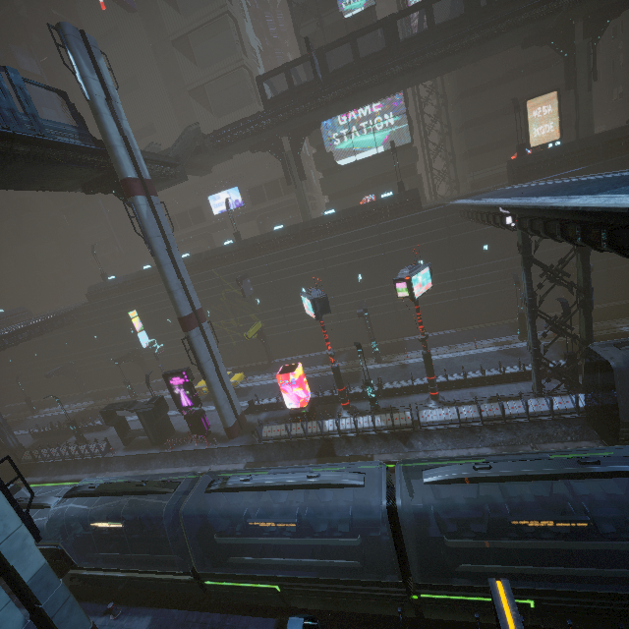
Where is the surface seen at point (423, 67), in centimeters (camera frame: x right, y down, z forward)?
(906, -2063, 2625)

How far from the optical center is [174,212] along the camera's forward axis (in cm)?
5009

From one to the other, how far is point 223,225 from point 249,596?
45.9m

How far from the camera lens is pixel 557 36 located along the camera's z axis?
1008 inches

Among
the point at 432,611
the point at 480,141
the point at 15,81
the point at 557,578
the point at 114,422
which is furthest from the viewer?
the point at 480,141

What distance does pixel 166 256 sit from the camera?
20.7 metres

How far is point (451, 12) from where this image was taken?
2766 cm

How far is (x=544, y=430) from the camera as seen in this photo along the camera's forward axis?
687 inches

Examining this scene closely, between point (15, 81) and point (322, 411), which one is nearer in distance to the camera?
point (15, 81)

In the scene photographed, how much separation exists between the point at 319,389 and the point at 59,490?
17.0 m

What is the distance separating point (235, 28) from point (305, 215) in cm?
3046

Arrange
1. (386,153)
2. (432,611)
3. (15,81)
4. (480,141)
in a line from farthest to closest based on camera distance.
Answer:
1. (386,153)
2. (480,141)
3. (15,81)
4. (432,611)

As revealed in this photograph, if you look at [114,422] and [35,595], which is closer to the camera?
[35,595]

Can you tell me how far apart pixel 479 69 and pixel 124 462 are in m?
50.7

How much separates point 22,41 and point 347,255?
196ft

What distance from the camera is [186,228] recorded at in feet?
165

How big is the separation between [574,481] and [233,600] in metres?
13.6

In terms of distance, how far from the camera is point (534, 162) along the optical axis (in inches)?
1029

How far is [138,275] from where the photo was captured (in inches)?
1512

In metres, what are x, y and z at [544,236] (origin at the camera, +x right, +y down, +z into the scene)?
(9.98, -3.38, 13.62)

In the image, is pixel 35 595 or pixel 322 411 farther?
pixel 322 411

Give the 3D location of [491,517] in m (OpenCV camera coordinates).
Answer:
(5.79, 6.62, 10.26)

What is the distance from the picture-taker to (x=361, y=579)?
10492 millimetres
